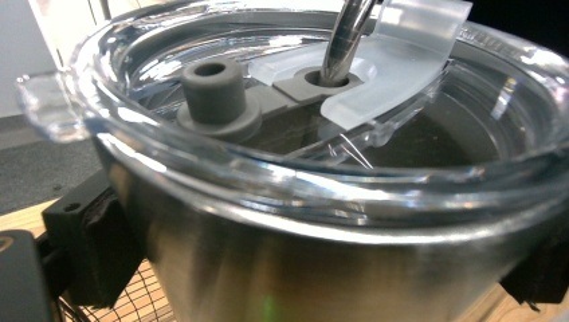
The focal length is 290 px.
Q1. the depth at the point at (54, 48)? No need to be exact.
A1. Maybe 143cm.

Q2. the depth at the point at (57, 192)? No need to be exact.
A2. Maybe 108cm.

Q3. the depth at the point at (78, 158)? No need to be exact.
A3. Maybe 124cm.

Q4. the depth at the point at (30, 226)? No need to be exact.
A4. Maybe 30cm.

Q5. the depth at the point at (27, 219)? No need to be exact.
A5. Maybe 31cm.

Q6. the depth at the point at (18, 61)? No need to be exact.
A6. Maybe 131cm.

